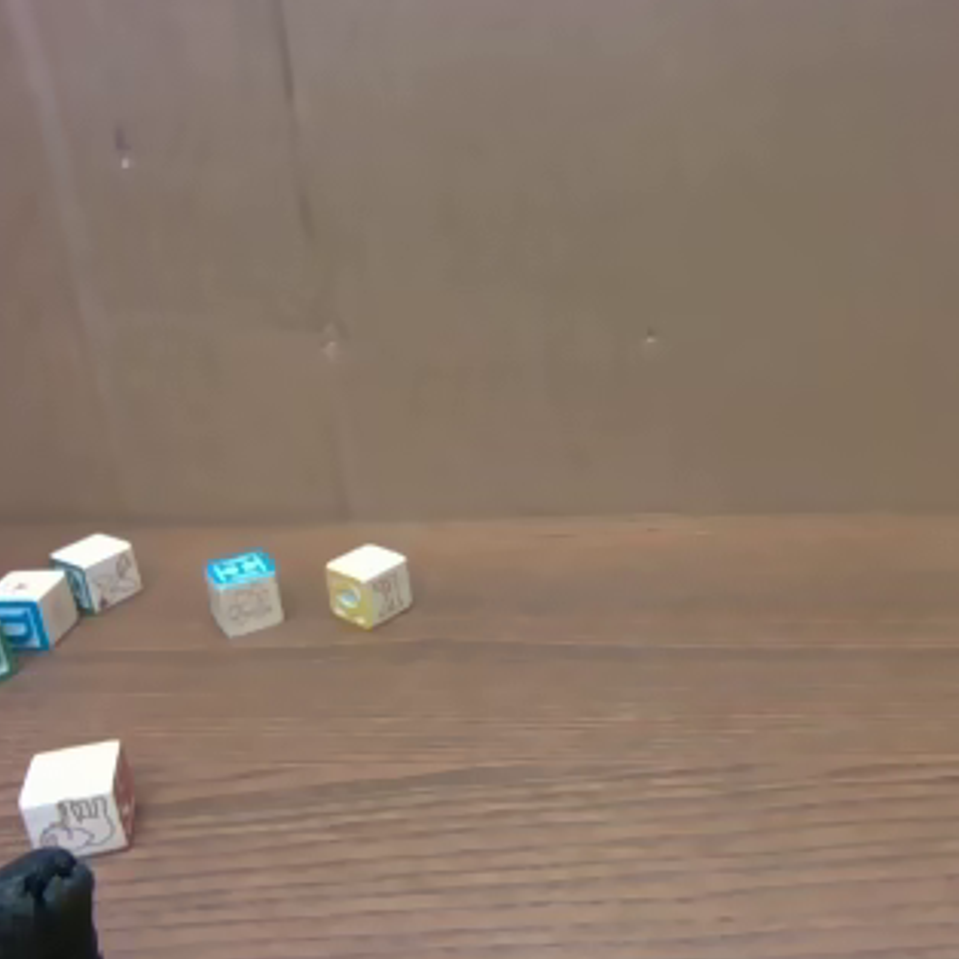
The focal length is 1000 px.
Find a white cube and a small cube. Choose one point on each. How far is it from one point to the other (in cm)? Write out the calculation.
White cube: pixel (96, 563), depth ~ 52.3 cm
Small cube: pixel (368, 587), depth ~ 50.2 cm
Difference across the image ~ 15.1 cm
Depth difference = 52.3 - 50.2 = 2.1 cm
Distance = sqrt(difference across the image**2 + depth difference**2) = sqrt(15.1**2 + 2.1**2) = 15.2 cm
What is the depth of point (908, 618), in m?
0.510
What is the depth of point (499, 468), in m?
0.630
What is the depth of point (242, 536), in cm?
62.1
